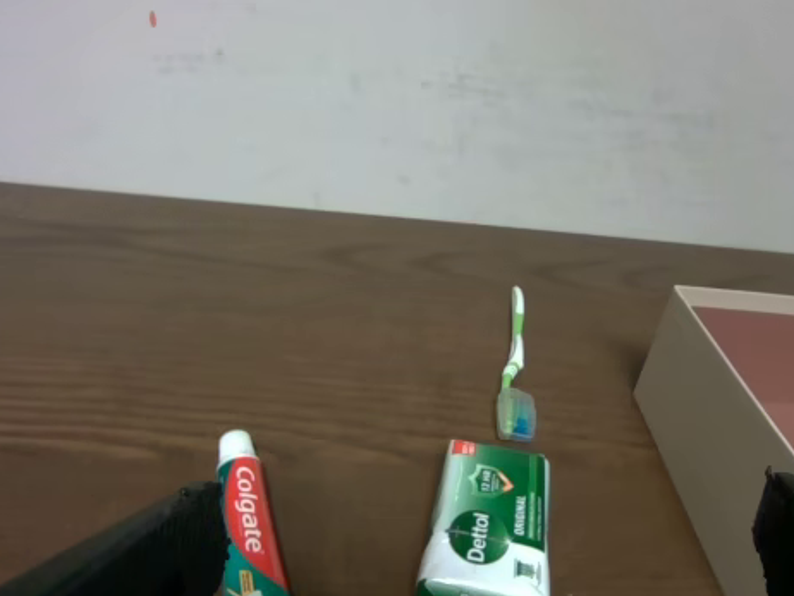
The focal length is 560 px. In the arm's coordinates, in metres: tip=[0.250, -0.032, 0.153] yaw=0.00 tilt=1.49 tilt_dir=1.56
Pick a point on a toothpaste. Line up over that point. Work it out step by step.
Toothpaste: pixel (248, 541)
Where the gripper would land: below the picture
Offset right in the picture ≈ -0.077 m
Offset up in the picture ≈ 0.092 m
Picture right, in the arm's axes = (cos(yaw), sin(yaw)) = (cos(0.00), sin(0.00)) = (1.000, 0.000)
Picture up, in the arm's axes = (-sin(yaw), cos(yaw)) = (0.000, 1.000)
Move = offset right × picture right + offset up × picture up = -0.077 × (1.000, 0.000) + 0.092 × (0.000, 1.000) = (-0.077, 0.092) m
New position = tip + move = (0.250, -0.032) + (-0.077, 0.092) = (0.173, 0.060) m
Distance to move = √((-0.077)² + 0.092²) = 0.120 m
Lined up already (within 0.02 m)? 0.120 ≥ 0.02, so no
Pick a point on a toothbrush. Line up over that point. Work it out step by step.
Toothbrush: pixel (514, 363)
Where the gripper would land: below the picture
Offset right in the picture ≈ 0.053 m
Offset up in the picture ≈ 0.266 m
Picture right, in the arm's axes = (cos(yaw), sin(yaw)) = (cos(0.00), sin(0.00)) = (1.000, 0.000)
Picture up, in the arm's axes = (-sin(yaw), cos(yaw)) = (0.000, 1.000)
Move = offset right × picture right + offset up × picture up = 0.053 × (1.000, 0.000) + 0.266 × (0.000, 1.000) = (0.053, 0.266) m
New position = tip + move = (0.250, -0.032) + (0.053, 0.266) = (0.303, 0.234) m
Distance to move = √(0.053² + 0.266²) = 0.271 m
Lined up already (within 0.02 m)? 0.271 ≥ 0.02, so no
